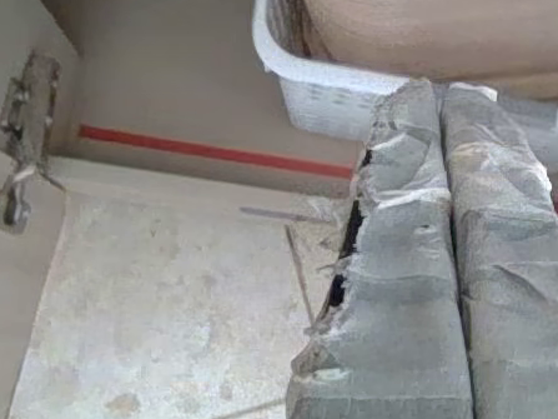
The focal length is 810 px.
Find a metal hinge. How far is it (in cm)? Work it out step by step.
Position in the image: (34, 90)
Edges: (10, 231), (35, 54)
Apparent size = sqrt((35 - 10)^2 + (231 - 54)^2) = 179 px
True size ≈ 11.3 cm
Depth = focal length * true size / apparent size = 810 * 11.3 / 179 = 51.1 cm
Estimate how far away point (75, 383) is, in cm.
64.4
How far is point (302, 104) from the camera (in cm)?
53.9
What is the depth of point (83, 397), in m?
0.643
